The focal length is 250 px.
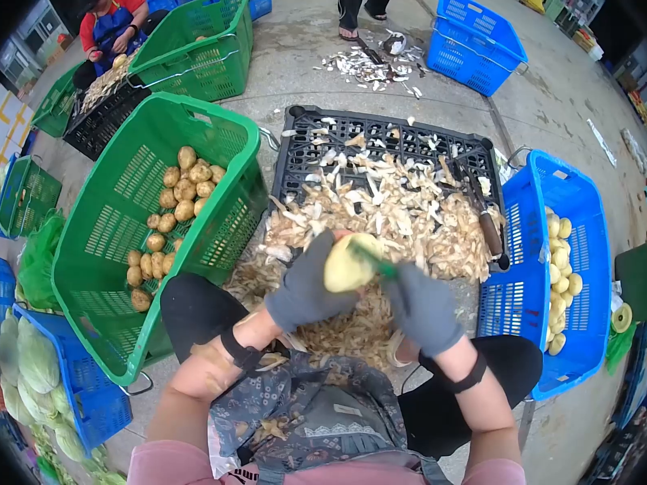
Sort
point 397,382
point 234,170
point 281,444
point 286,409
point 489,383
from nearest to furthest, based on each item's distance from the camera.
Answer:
point 489,383 < point 281,444 < point 286,409 < point 234,170 < point 397,382

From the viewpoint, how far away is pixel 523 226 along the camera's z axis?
0.514 m

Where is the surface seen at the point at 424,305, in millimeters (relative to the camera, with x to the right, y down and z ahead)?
(111, 70, 251)

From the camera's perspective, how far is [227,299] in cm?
37.7

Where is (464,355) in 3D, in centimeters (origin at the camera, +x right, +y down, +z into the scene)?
(17.5, 14.1, 24.9)

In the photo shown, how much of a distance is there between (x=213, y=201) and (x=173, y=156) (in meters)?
0.543

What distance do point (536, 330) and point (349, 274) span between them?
0.532 meters

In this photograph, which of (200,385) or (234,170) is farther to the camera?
(234,170)

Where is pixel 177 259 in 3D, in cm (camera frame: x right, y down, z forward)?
(-25.6, 2.9, 38.3)

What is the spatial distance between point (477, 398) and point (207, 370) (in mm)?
345

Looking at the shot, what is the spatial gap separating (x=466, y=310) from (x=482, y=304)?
60mm

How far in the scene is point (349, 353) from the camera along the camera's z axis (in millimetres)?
679

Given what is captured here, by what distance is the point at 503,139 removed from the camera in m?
0.853

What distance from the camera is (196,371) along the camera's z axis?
0.251 m

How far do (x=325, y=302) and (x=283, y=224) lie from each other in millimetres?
240

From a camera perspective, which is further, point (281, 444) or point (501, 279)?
point (501, 279)

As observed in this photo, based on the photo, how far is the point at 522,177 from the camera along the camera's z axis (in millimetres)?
514

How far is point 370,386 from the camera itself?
1.495 ft

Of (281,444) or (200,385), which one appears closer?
(200,385)

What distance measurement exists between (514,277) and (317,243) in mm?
614

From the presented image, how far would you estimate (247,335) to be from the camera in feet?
0.887

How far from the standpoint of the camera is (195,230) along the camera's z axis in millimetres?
394

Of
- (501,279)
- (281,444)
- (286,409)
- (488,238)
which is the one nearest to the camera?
(281,444)
